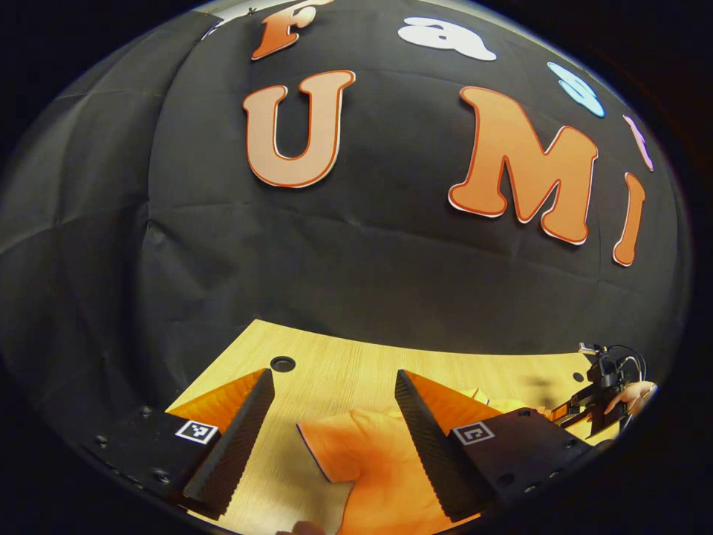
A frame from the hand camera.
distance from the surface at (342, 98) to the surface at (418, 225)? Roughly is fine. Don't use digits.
Thirty-three centimetres

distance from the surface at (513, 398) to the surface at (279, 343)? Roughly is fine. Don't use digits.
Fifty-five centimetres

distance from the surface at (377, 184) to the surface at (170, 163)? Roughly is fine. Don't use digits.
Fifty-two centimetres

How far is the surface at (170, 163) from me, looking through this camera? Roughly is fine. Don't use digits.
Forty-one centimetres

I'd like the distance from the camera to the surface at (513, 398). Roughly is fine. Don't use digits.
Thirty-four centimetres

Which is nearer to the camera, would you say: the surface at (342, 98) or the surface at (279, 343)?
The surface at (342, 98)

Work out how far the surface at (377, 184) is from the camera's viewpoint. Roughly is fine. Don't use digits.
Forty-two centimetres

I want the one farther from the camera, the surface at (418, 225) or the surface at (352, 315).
The surface at (352, 315)

